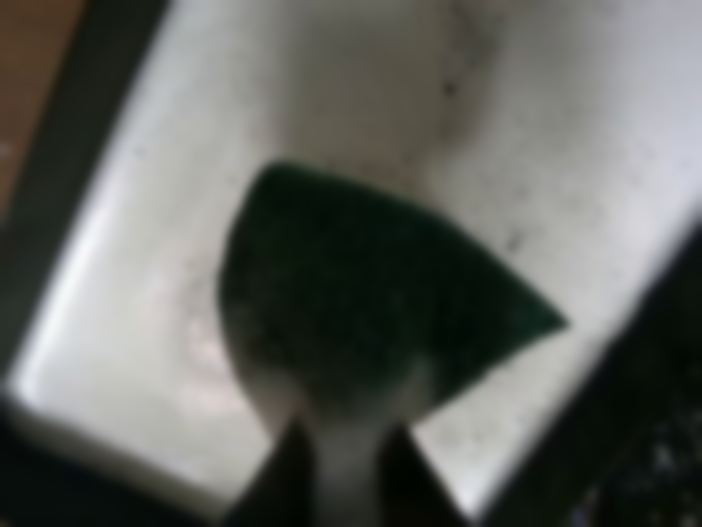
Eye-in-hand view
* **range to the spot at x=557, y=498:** 16.1 cm
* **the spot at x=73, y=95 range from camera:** 13.4 cm
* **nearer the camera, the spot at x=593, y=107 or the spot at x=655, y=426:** the spot at x=593, y=107
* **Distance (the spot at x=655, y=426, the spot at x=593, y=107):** 12.8 cm
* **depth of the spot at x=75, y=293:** 16.2 cm
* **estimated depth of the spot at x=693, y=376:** 18.3 cm
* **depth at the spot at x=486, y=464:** 18.5 cm
